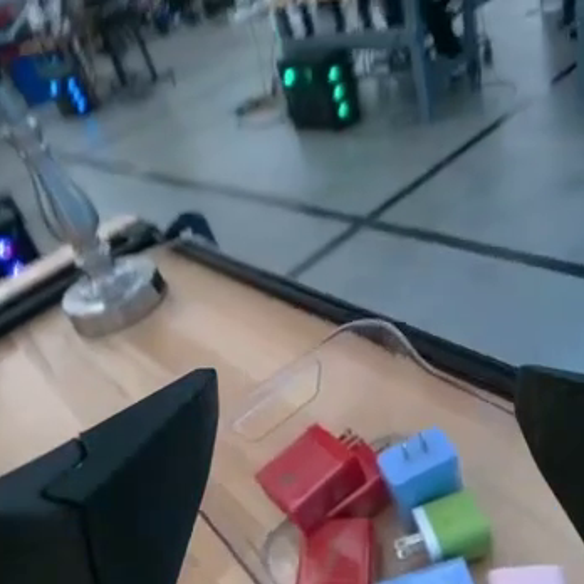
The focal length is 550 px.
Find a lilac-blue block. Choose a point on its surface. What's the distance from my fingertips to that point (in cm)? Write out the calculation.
Where the fingertips would meet: pixel (376, 392), depth: about 10.9 cm
Lilac-blue block: pixel (417, 462), depth: about 33.3 cm
Ahead = object depth - fingertip depth = 33.3 - 10.9 = 22.4 cm
Right of the fingertips: about 4.6 cm
Down from the fingertips: about 8.1 cm
Straight-line distance = sqrt(ahead^2 + right^2 + down^2) = sqrt(22.4^2 + 4.6^2 + 8.1^2) = 24.3 cm
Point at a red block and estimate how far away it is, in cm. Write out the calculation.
Pixel: (334, 578)
Edges: (301, 561), (375, 561)
Apparent size = 375 - 301 = 74 px
Actual size: about 4.4 cm
Distance = focal length * actual size / apparent size = 550 * 4.4 / 74 = 32.7 cm
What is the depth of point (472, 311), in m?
1.833
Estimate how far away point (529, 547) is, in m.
0.333
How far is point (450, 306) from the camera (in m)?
1.887
